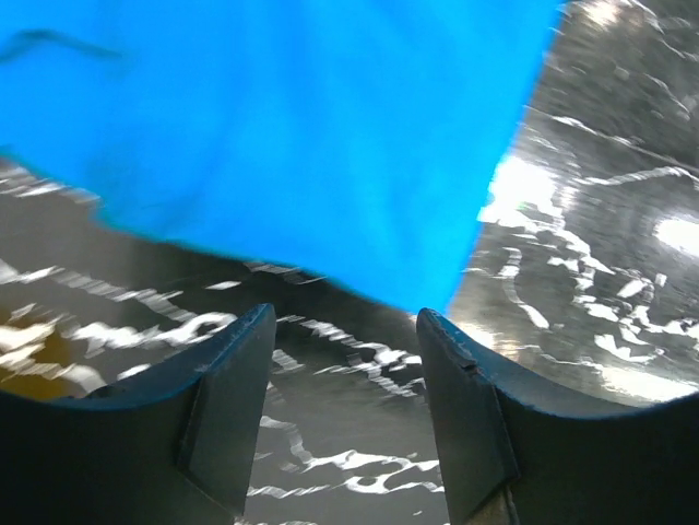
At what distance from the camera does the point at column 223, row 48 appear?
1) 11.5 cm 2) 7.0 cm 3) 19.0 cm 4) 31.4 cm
3
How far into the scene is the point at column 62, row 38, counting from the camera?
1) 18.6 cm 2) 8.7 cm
1
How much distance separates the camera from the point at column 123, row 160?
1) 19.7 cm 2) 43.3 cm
1
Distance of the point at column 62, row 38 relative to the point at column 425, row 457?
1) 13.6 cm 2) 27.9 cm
2
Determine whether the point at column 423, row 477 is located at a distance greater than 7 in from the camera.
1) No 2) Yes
2
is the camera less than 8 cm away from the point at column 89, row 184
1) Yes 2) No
2
